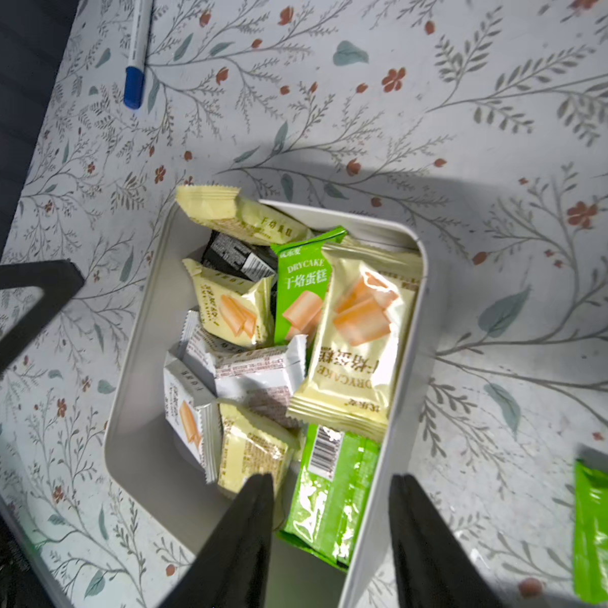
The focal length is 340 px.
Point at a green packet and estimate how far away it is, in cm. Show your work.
Location: (340, 457)
Edges: (312, 553), (347, 433)
Apparent span = √((347 − 312)² + (553 − 433)²) = 125 px
Physical span ≈ 6.0 cm
Distance = focal length × physical span / apparent span = 340 × 6.0 / 125 = 16.3 cm
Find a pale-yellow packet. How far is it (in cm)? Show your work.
Location: (235, 300)
Edges: (219, 336), (233, 276)
Apparent span = √((233 − 219)² + (336 − 276)²) = 62 px
Physical span ≈ 4.1 cm
Distance = focal length × physical span / apparent span = 340 × 4.1 / 62 = 22.5 cm
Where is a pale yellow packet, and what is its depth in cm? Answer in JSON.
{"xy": [344, 397], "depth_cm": 16.6}
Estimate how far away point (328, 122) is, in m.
0.26
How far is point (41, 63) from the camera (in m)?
0.48
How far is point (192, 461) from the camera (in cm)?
25.6
